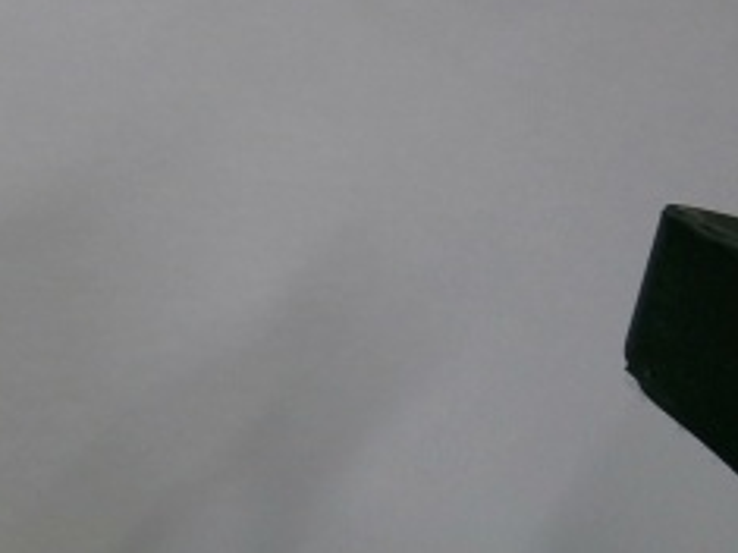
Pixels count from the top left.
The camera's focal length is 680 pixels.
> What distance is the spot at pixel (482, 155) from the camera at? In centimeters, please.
23.3 cm
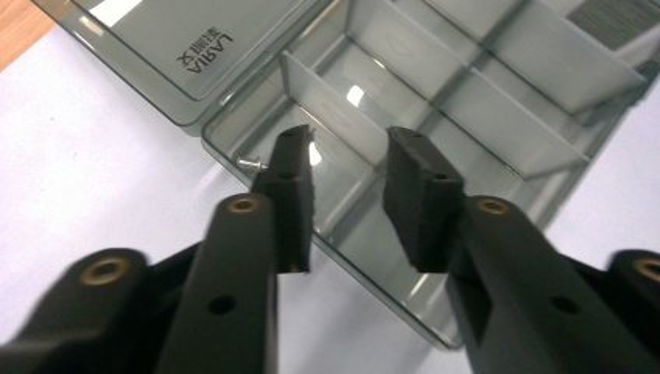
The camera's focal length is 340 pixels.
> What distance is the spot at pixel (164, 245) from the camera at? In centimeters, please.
16.2 cm
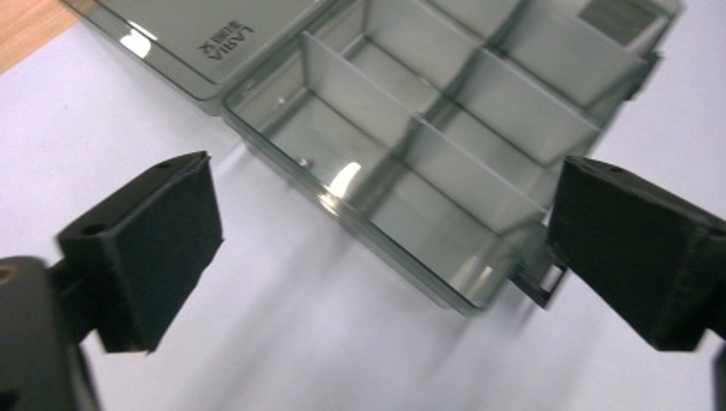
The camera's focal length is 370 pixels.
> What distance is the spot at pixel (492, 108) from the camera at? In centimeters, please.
19.1 cm
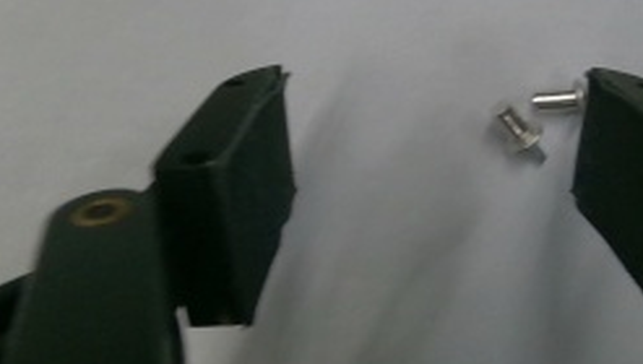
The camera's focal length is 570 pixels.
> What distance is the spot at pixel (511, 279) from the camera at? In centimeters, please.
12.1 cm
